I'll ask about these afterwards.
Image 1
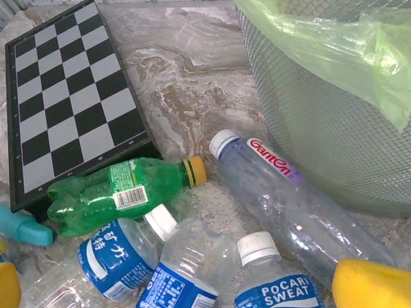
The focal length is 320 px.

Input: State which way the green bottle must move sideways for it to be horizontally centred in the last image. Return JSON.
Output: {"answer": "right"}
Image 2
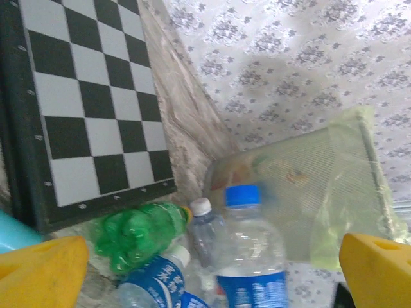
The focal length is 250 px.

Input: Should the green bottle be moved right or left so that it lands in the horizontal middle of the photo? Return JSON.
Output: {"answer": "right"}
